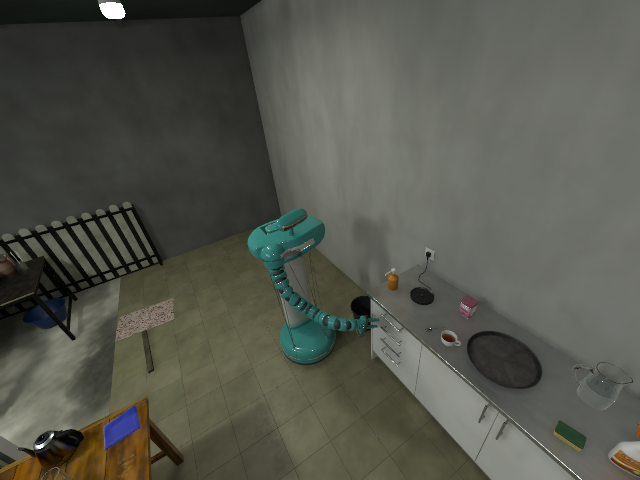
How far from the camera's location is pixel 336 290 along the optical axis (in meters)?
3.328

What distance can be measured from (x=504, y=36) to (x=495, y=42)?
4.0 centimetres

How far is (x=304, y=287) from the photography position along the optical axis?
2.479 metres

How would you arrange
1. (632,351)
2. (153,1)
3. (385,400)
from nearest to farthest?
1. (632,351)
2. (385,400)
3. (153,1)

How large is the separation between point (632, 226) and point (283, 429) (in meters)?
2.384

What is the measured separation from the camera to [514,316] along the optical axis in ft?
5.479

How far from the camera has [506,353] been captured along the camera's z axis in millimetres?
1518

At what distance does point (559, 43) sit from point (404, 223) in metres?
1.347

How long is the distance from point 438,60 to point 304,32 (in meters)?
1.541

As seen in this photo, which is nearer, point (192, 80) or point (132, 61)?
point (132, 61)

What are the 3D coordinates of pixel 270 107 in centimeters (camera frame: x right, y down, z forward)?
(-68.4, -183.1, 373.9)

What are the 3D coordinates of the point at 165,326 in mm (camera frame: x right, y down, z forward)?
(-1786, 1000, 3128)

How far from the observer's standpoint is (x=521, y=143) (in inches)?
51.55

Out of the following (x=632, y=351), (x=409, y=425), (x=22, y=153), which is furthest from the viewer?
(x=22, y=153)

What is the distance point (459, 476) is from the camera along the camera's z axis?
1.754 meters

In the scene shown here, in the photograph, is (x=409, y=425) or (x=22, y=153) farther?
(x=22, y=153)

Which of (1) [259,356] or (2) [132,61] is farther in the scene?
(2) [132,61]

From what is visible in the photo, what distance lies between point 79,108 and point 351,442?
4.397 m

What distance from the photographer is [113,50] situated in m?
3.071

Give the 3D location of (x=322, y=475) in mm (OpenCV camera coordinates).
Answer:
(17, 1595, 1833)

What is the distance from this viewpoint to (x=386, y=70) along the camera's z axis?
1840mm

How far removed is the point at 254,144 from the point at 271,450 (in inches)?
153.54

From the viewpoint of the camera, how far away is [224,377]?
2513 millimetres
